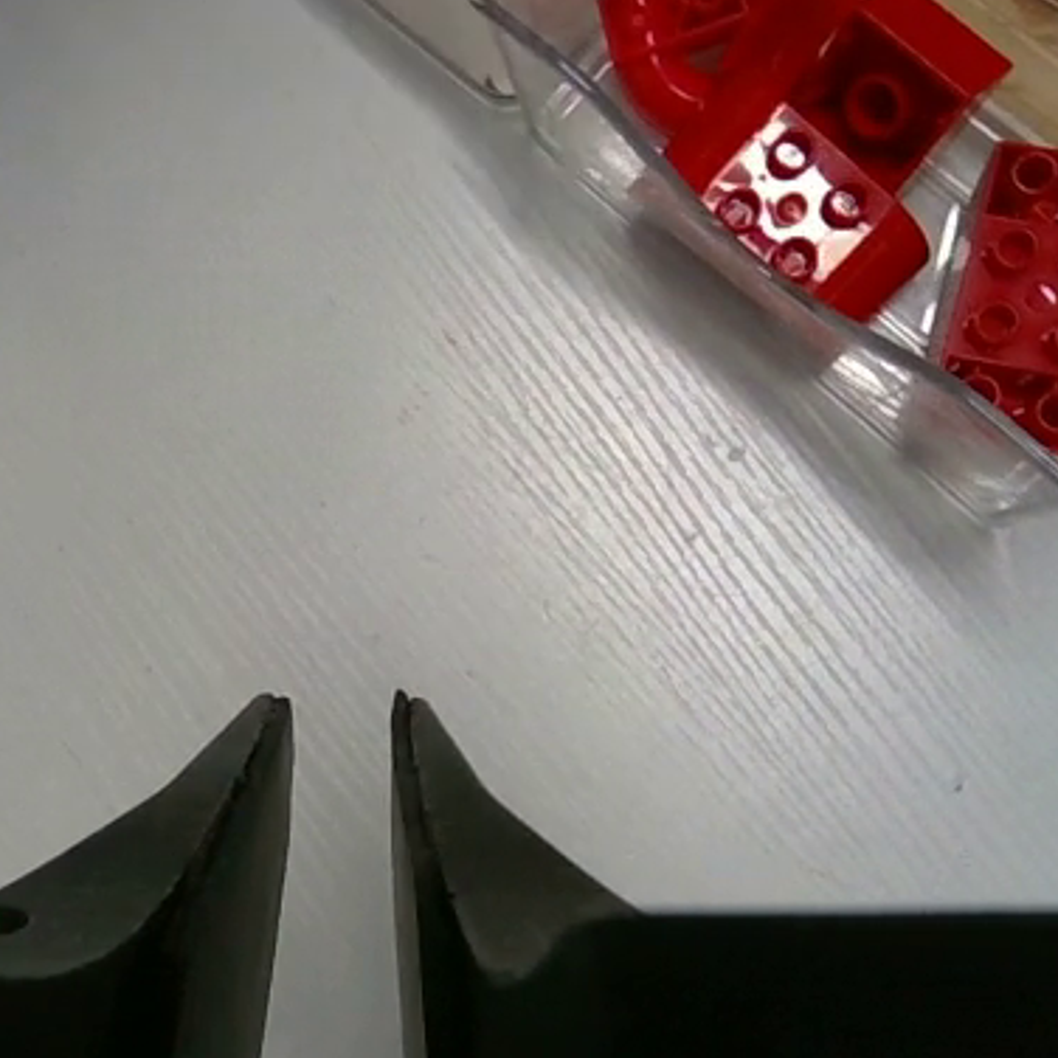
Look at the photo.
- If one arm comes in from the left edge of the photo and another from the right, which arm is nearer to the red lego @ column 794, row 198, right or left?
a) left
b) right
- b) right
- If I push the red lego @ column 794, row 198 from its right side, will it move away from the centre or toward the centre of the photo?
a) toward the centre
b) away from the centre
- a) toward the centre
